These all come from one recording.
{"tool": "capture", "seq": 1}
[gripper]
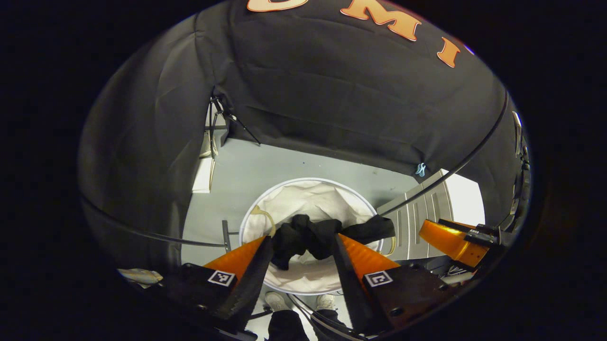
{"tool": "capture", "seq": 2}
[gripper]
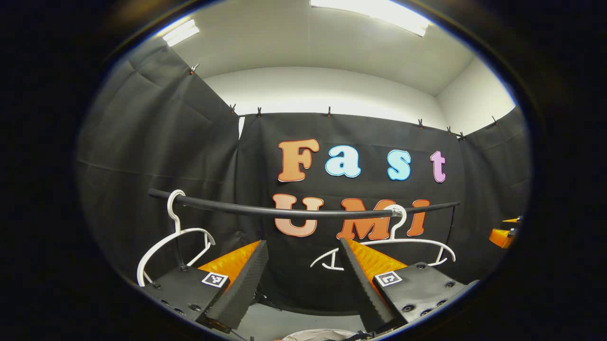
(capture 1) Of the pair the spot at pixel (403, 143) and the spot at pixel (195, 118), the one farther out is the spot at pixel (403, 143).
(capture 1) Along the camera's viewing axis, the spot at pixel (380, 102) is 25 in out.
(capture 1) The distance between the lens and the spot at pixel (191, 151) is 26 in.
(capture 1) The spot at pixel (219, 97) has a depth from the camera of 25 in.
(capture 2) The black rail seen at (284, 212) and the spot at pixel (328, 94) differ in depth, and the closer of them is the black rail seen at (284, 212).
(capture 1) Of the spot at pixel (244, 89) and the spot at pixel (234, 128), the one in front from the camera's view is the spot at pixel (244, 89).
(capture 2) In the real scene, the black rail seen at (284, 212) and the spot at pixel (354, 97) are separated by 67 in, point to point.
